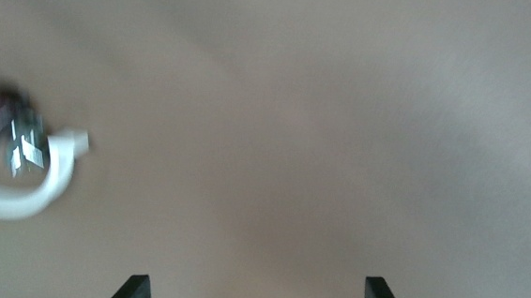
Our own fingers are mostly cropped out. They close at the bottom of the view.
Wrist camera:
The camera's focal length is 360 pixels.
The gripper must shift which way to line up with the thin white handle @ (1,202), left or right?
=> left
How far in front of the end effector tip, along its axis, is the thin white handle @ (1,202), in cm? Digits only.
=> 21.5
